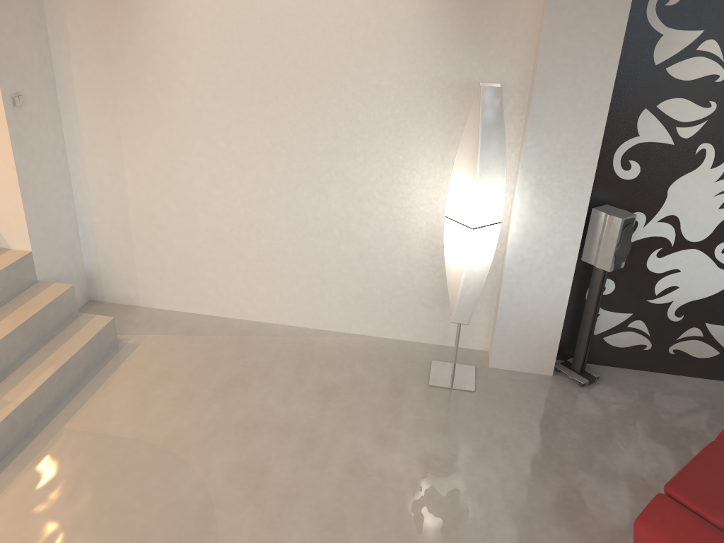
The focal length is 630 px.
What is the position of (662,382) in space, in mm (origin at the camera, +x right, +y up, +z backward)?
(1910, -704, -3991)

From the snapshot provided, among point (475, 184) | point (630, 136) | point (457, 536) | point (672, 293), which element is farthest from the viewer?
point (672, 293)

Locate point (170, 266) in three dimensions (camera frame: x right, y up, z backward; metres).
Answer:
(-1.34, 0.04, -4.37)

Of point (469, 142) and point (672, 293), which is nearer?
point (469, 142)

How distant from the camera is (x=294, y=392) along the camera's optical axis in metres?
3.72

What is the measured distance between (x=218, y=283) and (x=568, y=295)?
232 cm

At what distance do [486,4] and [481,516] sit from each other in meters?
2.61

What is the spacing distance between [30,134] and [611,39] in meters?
3.33

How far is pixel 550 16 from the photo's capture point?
3.15 meters

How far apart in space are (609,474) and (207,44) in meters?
3.26

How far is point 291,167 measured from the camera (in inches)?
154

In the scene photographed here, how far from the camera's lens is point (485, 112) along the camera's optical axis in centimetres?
317

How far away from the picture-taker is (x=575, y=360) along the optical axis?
3959 millimetres

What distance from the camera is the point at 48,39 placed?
12.6ft

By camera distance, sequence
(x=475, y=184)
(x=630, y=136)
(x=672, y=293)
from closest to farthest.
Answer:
(x=475, y=184) < (x=630, y=136) < (x=672, y=293)

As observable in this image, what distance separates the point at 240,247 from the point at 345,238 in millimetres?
728

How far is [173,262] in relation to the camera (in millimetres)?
4358

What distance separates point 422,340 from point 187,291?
1.68 meters

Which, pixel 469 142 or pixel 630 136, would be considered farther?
pixel 630 136

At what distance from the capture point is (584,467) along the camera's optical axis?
3247 mm

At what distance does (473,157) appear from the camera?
3250 millimetres

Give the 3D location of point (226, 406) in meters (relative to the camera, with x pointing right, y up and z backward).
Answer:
(-0.77, -0.77, -3.56)

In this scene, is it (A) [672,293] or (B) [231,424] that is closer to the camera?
(B) [231,424]
